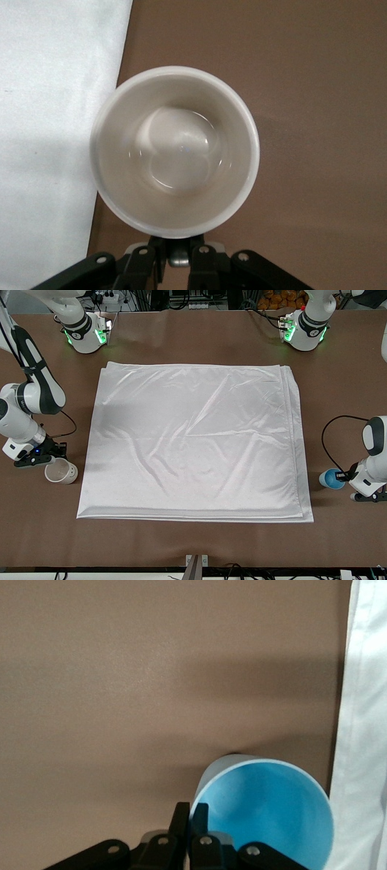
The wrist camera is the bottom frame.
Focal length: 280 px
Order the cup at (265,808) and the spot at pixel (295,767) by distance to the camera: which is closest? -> spot at pixel (295,767)
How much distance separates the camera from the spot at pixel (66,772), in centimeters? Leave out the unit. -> 23.8
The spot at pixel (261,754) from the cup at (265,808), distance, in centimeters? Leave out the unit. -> 4.3
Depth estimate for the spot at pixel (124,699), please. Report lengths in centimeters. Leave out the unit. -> 22.3
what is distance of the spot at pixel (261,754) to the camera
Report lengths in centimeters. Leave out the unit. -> 22.0
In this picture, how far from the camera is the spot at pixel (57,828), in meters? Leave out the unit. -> 0.248
